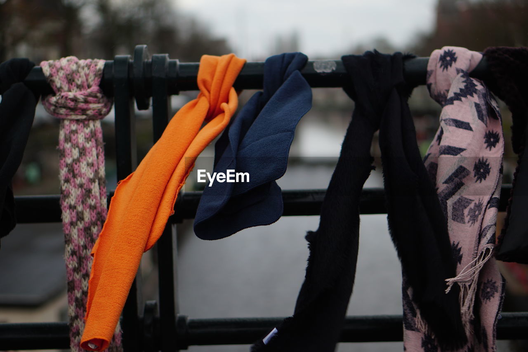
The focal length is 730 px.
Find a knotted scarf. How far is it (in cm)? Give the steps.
Position in the image: (154, 195)
Edges: (81, 343), (231, 54)
Apparent size = √((231 − 81)² + (343 − 54)²) = 326 px
Actual size ≈ 60.3 cm
Depth = focal length × actual size ÷ apparent size = 730 × 60.3 ÷ 326 = 135.0 cm
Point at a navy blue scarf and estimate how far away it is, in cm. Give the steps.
Position in the image: (256, 152)
Edges: (218, 238), (299, 53)
Apparent size = √((299 − 218)² + (238 − 53)²) = 202 px
Actual size ≈ 37.1 cm
Depth = focal length × actual size ÷ apparent size = 730 × 37.1 ÷ 202 = 134.1 cm
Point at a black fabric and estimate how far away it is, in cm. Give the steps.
Position in the image: (408, 194)
Edges: (370, 52), (452, 348)
Apparent size = √((452 − 370)² + (348 − 52)²) = 307 px
Actual size ≈ 57.7 cm
Depth = focal length × actual size ÷ apparent size = 730 × 57.7 ÷ 307 = 137.2 cm
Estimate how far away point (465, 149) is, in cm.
139.9
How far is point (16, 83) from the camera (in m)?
1.48
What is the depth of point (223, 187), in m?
1.33
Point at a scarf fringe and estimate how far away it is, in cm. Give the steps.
Position in the image: (469, 284)
Edges: (466, 333), (486, 244)
Apparent size = √((486 − 466)² + (333 − 244)²) = 91 px
Actual size ≈ 17.1 cm
Depth = focal length × actual size ÷ apparent size = 730 × 17.1 ÷ 91 = 137.2 cm
